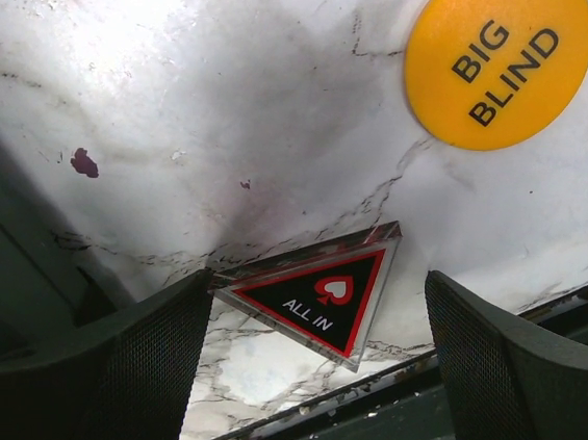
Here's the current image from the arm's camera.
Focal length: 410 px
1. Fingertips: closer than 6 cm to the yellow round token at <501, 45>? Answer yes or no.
No.
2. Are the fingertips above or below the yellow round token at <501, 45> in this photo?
Below.
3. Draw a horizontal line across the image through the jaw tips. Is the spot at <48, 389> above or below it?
Below.
